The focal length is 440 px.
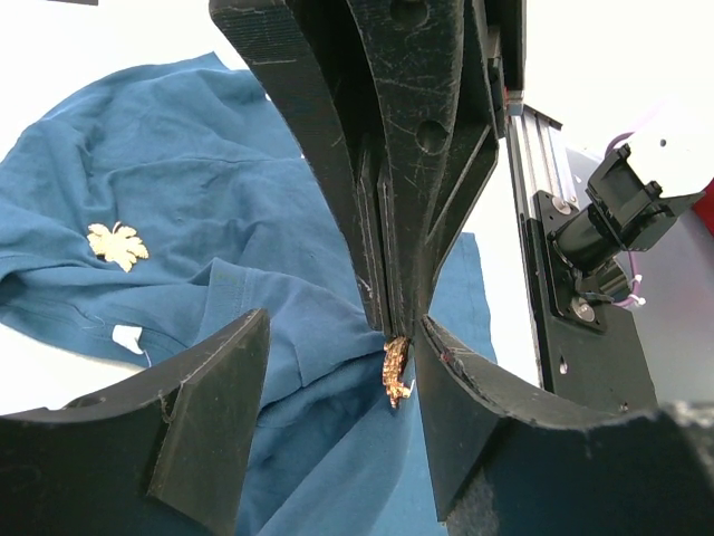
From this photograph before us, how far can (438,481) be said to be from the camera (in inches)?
4.06

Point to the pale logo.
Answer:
[117,246]

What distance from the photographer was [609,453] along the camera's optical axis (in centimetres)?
4.0

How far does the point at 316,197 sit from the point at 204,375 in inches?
12.40

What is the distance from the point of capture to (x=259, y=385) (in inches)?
5.42

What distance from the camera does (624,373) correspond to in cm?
45.3

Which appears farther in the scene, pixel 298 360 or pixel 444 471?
pixel 298 360

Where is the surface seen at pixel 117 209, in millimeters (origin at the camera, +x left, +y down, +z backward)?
(179, -48, -329)

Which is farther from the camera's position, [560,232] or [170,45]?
[560,232]

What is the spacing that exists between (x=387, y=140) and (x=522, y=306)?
1.255 feet

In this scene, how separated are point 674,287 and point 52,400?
27.59 inches

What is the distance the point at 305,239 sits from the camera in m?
0.36

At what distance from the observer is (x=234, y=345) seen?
0.362 feet

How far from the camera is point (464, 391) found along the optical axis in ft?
0.27

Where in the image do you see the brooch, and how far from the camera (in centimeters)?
(394,371), 16.4 centimeters

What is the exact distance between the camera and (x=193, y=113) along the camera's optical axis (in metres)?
0.39

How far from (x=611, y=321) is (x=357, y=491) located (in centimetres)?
43.5

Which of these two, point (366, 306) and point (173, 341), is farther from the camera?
point (173, 341)

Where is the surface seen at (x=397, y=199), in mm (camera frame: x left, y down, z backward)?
(-12, -21, -125)
